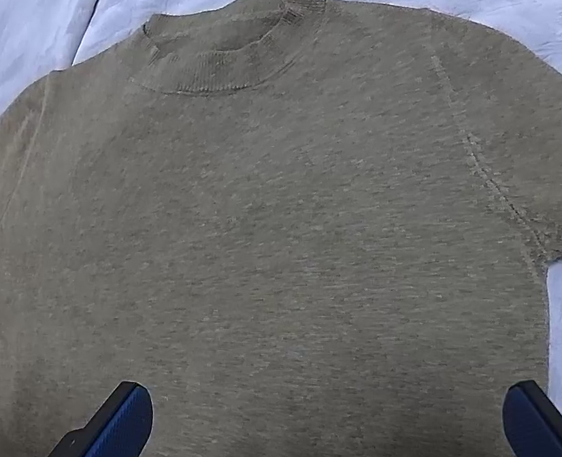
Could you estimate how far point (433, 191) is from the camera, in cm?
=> about 24.3 centimeters
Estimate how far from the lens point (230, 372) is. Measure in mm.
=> about 235 millimeters
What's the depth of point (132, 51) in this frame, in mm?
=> about 317 millimeters
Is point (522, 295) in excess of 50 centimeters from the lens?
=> no
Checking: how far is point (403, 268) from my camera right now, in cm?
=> about 23.4 centimeters
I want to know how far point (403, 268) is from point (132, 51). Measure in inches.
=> about 10.8 inches
